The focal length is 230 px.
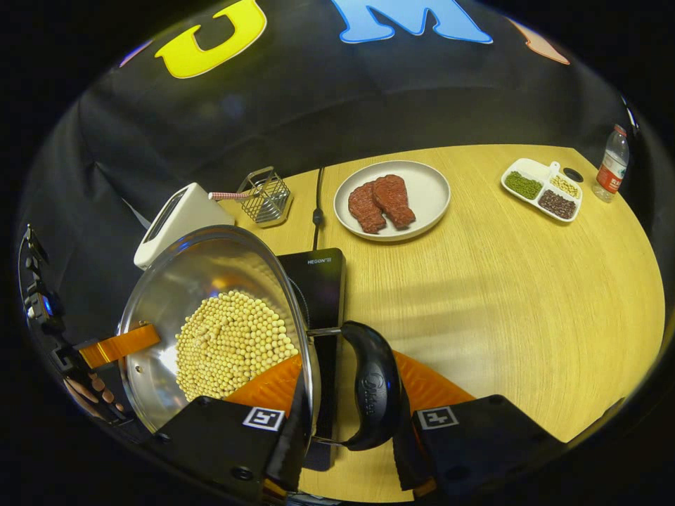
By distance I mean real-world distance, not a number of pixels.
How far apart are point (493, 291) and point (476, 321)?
5.2cm

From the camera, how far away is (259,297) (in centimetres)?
20.1

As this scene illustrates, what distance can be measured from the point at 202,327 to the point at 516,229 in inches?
17.80

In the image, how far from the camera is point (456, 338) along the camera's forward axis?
8.85 inches

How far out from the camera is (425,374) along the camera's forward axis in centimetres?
9.4

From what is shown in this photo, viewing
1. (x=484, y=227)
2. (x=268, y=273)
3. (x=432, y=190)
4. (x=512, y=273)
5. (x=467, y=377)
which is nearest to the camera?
(x=268, y=273)

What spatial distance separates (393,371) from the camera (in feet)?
0.29

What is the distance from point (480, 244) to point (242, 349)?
336mm

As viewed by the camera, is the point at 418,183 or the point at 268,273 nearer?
the point at 268,273

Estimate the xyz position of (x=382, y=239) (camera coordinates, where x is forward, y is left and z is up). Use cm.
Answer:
(33.0, -6.6, 2.3)

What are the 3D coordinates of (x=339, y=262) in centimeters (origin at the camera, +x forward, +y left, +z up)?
(28.9, -0.3, -1.4)

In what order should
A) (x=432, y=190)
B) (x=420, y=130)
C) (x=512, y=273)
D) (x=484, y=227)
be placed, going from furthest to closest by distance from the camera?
(x=420, y=130), (x=432, y=190), (x=484, y=227), (x=512, y=273)

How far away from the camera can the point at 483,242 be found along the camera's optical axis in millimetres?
284

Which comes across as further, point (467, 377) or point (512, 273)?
point (512, 273)

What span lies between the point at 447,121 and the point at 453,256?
38.5 centimetres

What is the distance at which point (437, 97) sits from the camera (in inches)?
13.91

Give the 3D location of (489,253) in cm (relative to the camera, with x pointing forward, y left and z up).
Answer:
(27.0, -21.7, 0.1)

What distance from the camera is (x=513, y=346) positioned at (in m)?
0.18

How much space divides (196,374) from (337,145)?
1.883 feet

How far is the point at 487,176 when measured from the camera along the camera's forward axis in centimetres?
35.4

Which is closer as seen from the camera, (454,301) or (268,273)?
(268,273)

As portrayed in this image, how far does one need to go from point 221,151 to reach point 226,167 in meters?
0.06

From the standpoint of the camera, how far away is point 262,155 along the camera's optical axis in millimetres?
534
